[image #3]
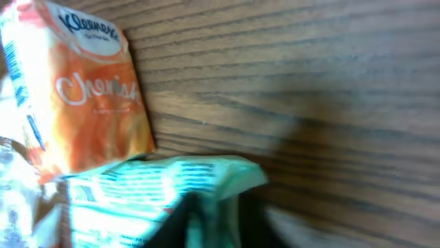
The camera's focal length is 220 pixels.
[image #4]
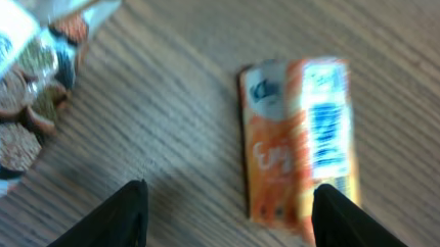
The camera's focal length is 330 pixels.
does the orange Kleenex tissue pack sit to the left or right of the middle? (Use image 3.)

Left.

